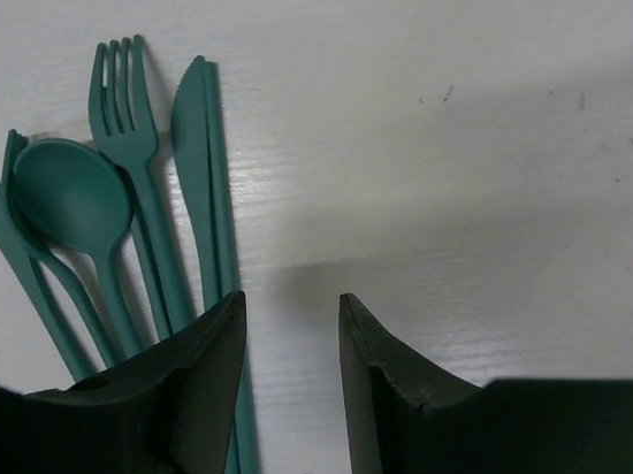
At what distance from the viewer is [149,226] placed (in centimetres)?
17.0

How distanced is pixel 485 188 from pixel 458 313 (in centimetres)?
4.8

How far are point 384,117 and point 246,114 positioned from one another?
51mm

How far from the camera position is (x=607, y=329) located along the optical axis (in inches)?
6.75

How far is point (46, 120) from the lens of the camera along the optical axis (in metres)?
0.172

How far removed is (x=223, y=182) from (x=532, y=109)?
4.52 inches

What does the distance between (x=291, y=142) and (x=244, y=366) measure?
0.297ft

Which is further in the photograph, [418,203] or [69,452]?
[418,203]

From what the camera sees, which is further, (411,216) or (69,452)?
(411,216)

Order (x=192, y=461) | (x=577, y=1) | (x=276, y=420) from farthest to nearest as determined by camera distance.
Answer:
1. (x=276, y=420)
2. (x=577, y=1)
3. (x=192, y=461)

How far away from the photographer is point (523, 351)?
0.174 m

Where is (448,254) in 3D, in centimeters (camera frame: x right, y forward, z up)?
(5.0, 17.1, -0.7)

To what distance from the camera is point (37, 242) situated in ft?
0.560

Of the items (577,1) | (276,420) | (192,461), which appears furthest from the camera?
(276,420)

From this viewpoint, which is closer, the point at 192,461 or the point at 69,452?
the point at 69,452

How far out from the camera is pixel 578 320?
0.172m

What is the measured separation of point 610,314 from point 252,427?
0.482 ft

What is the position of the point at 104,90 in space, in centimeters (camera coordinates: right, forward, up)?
(-7.7, 16.3, 5.4)

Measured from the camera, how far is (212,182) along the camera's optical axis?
0.172 metres

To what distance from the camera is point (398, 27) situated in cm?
16.1

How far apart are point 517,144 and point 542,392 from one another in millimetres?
150

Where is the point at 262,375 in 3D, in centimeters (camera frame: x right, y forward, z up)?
(-2.2, 18.1, -5.6)

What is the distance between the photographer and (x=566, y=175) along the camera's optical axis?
16.5cm
